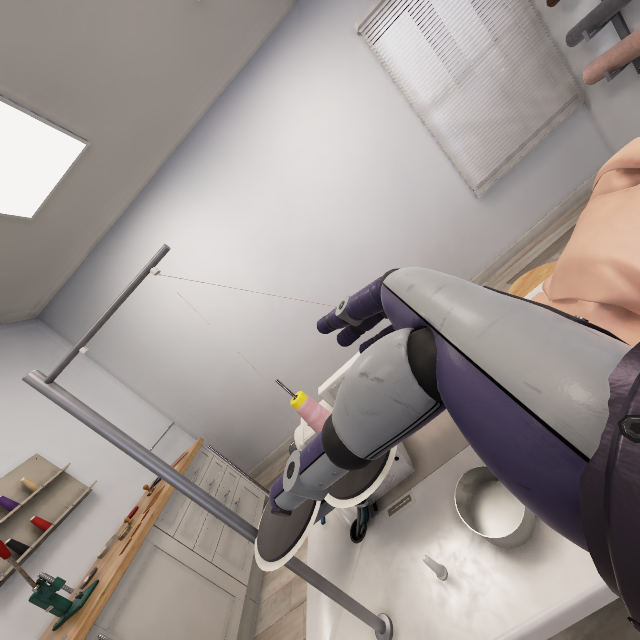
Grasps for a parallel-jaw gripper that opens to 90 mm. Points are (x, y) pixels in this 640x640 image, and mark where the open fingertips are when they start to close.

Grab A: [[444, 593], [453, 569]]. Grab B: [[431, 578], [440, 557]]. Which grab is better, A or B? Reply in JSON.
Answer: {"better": "B", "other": "misses"}

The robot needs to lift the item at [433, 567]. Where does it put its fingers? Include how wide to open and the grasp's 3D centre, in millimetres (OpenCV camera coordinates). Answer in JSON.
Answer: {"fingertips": [[429, 581], [442, 554]], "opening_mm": 45, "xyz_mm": [194, 414, 413]}

